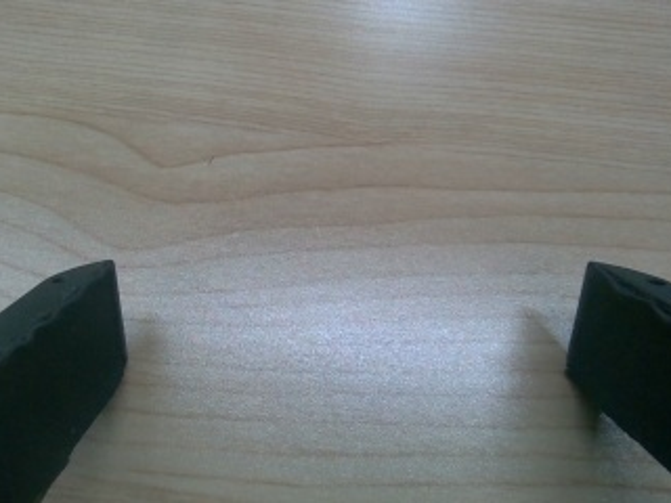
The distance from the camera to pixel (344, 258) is 10.8 cm.
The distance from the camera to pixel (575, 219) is 11.7 cm.
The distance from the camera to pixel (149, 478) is 8.5 cm.
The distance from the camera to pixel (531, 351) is 10.1 cm.
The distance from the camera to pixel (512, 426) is 9.4 cm.
